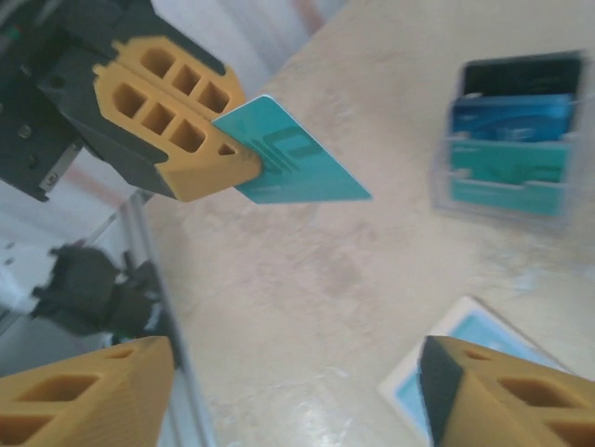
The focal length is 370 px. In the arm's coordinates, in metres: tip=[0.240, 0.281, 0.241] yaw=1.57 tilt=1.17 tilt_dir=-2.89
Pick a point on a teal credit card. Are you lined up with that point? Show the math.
Teal credit card: pixel (300, 172)
Where the gripper would land if lowered vertically: (464, 440)
Gap right in the image ~ -0.004 m
Gap up in the image ~ 0.071 m
Image right, in the arm's axes = (cos(yaw), sin(yaw)) = (cos(1.57), sin(1.57)) = (0.001, 1.000)
Image up, in the arm's axes = (-sin(yaw), cos(yaw)) = (-1.000, 0.001)
Move = gap right * image right + gap up * image up = -0.004 * (0.001, 1.000) + 0.071 * (-1.000, 0.001) = (-0.071, -0.004) m
Target = tip + move = (0.240, 0.281) + (-0.071, -0.004) = (0.169, 0.277) m
Distance to move = sqrt((-0.071)**2 + (-0.004)**2) = 0.071 m
Lined up (within 0.02 m)? 0.071 >= 0.02, so no
